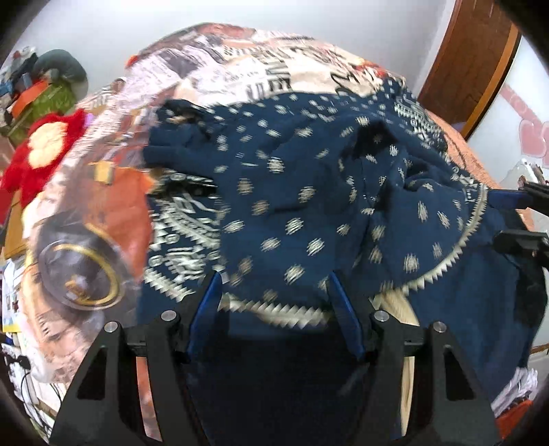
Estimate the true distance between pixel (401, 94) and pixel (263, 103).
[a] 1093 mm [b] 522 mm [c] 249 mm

c

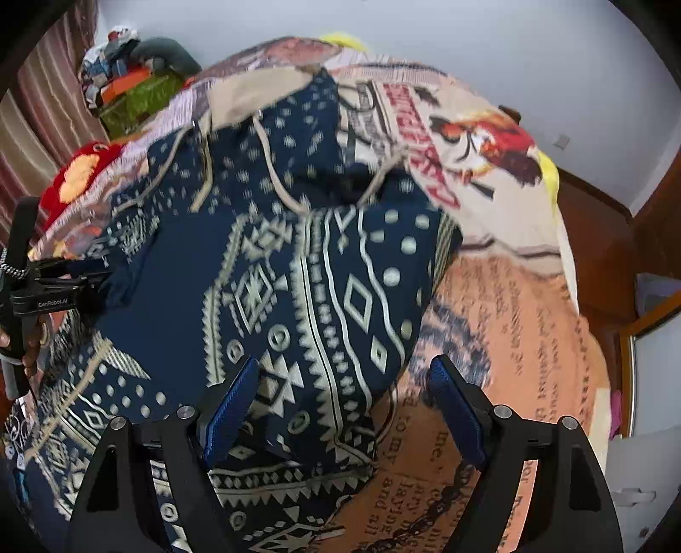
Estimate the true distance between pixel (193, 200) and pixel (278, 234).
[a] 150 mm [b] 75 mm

a

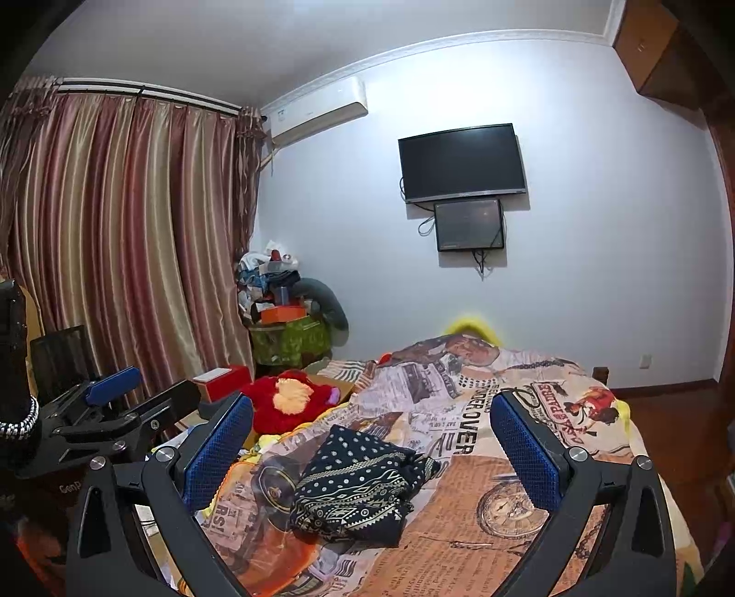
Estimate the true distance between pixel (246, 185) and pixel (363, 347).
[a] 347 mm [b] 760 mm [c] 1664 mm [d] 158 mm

c

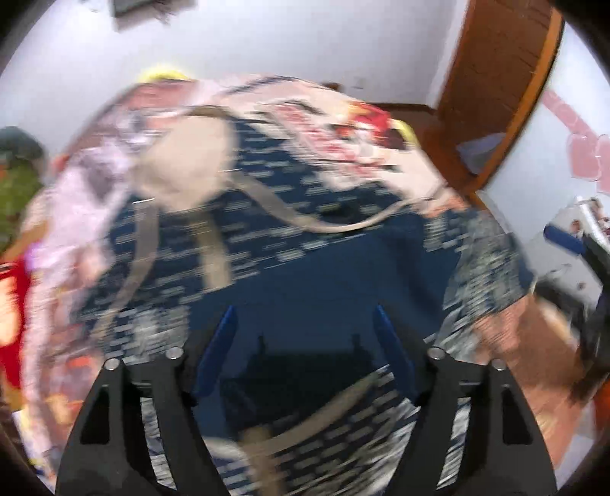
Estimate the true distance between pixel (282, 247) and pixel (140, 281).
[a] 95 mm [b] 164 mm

b

